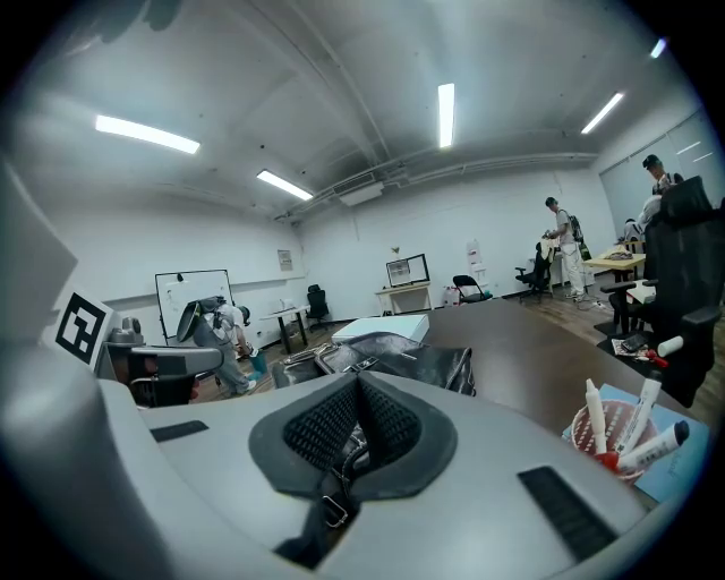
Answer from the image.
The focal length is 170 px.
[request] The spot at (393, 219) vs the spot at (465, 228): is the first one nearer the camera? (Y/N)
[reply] N
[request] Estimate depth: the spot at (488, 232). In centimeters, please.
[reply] About 300 cm
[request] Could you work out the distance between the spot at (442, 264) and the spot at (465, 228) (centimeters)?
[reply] About 92 cm
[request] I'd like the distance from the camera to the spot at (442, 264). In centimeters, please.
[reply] About 346 cm
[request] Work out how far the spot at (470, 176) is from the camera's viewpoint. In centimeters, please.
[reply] About 298 cm
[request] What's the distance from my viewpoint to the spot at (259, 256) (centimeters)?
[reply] About 352 cm
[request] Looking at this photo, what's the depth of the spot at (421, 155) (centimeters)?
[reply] About 292 cm
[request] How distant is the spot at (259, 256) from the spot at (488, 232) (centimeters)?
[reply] About 499 cm
